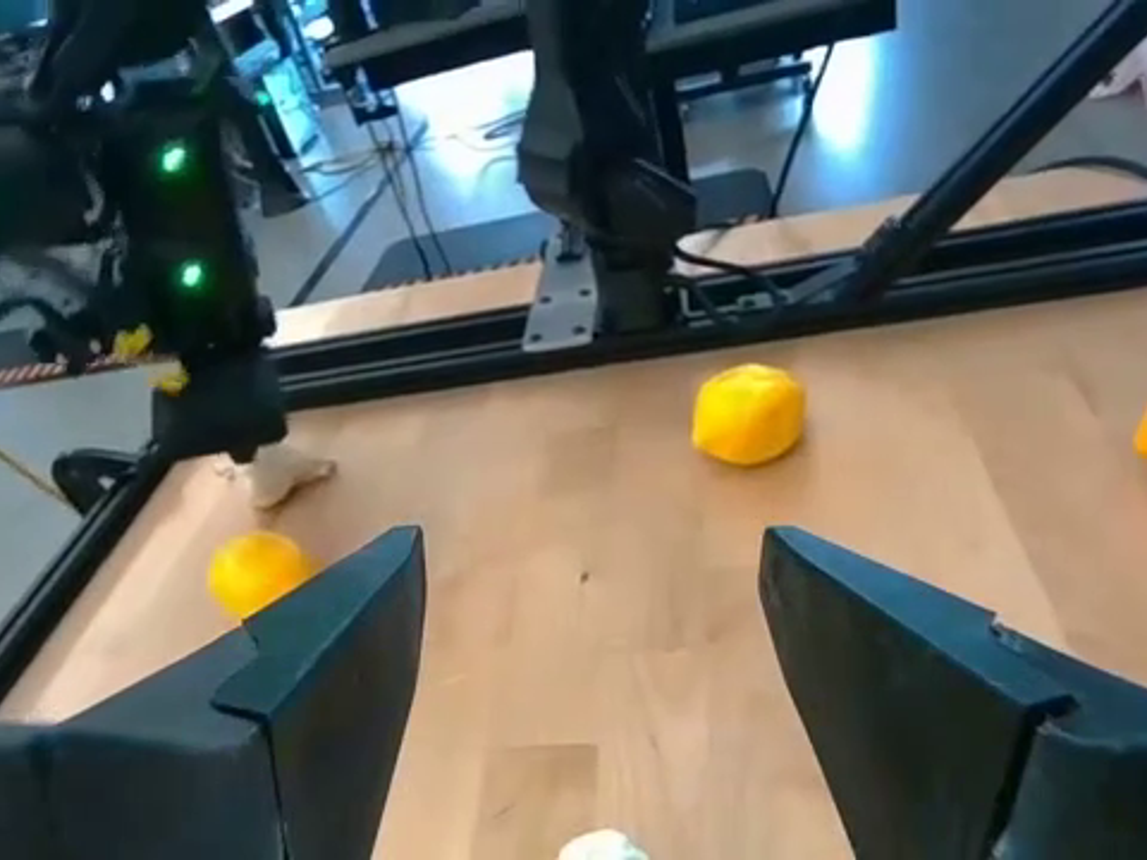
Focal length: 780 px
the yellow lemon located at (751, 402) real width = 5.8 centimeters
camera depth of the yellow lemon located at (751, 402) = 40.1 centimeters
